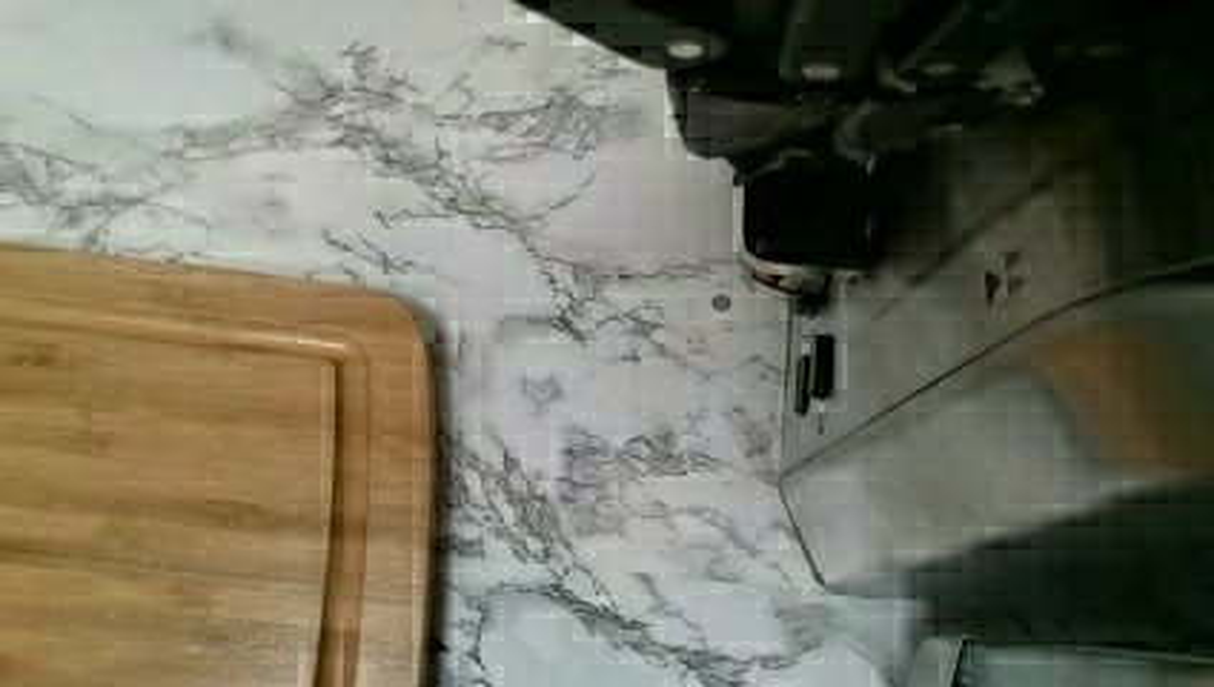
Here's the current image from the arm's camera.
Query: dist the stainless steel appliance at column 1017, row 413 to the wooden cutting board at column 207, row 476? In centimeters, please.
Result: ~20.0 cm
